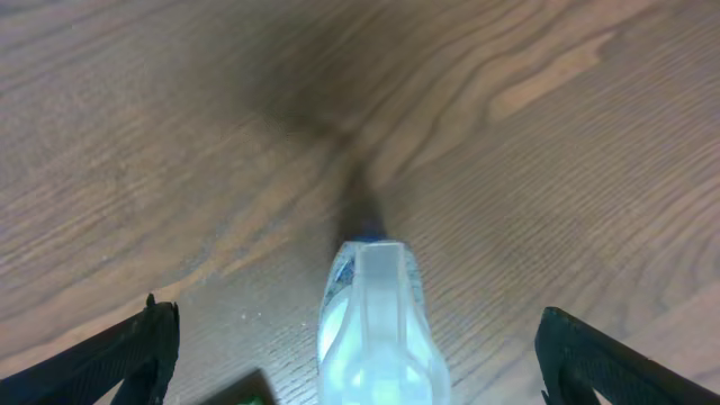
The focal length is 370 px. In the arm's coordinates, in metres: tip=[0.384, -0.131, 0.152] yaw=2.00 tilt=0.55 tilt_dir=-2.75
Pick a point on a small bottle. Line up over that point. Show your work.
Small bottle: pixel (384, 367)
Going straight down, the gripper lands at: (355, 334)
Gap right in the picture ≈ 0.008 m
Gap up in the picture ≈ -0.007 m
Picture right, in the arm's axes = (cos(yaw), sin(yaw)) = (cos(2.00), sin(2.00)) = (-0.416, 0.909)
Picture up, in the arm's axes = (-sin(yaw), cos(yaw)) = (-0.909, -0.416)
Move = gap right × picture right + gap up × picture up = 0.008 × (-0.416, 0.909) + (-0.007) × (-0.909, -0.416) = (0.003, 0.010) m
New position = tip + move = (0.384, -0.131) + (0.003, 0.010) = (0.387, -0.121) m
Length of the move = √(0.003² + 0.010²) = 0.010 m
Lined up before moving (within 0.02 m)? 0.010 < 0.02, so yes
